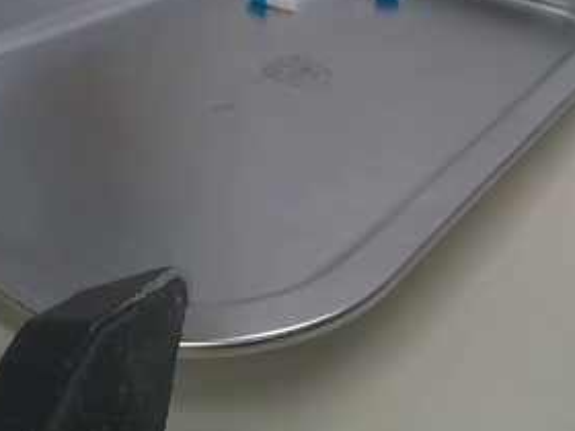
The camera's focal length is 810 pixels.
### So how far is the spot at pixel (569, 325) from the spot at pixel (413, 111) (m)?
Looks like 0.109m.

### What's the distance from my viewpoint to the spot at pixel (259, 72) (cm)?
About 29.7cm.

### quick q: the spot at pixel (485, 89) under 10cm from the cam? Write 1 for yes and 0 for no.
0

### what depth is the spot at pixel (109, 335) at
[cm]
That's 7.9cm.

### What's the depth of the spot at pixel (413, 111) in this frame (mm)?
That's 279mm.

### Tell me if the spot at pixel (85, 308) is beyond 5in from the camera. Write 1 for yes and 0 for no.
0

